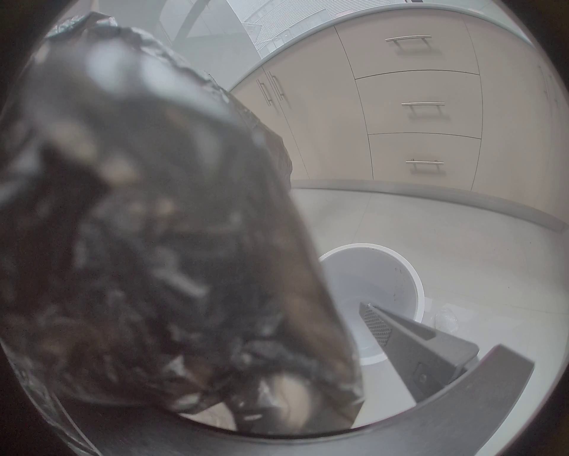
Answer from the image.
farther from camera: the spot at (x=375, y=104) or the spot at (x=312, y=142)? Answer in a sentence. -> That would be the spot at (x=312, y=142).
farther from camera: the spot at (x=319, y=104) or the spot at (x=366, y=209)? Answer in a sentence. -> That would be the spot at (x=366, y=209).
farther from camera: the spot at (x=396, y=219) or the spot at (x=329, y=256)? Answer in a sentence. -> That would be the spot at (x=396, y=219).
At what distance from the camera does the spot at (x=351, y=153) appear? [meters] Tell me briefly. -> 0.63 metres, roughly.
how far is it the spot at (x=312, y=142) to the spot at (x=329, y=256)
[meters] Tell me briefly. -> 0.63 metres
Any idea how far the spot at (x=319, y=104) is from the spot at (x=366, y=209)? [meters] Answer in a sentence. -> It's about 0.53 metres.
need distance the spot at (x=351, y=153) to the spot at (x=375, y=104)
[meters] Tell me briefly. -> Looks like 0.24 metres.
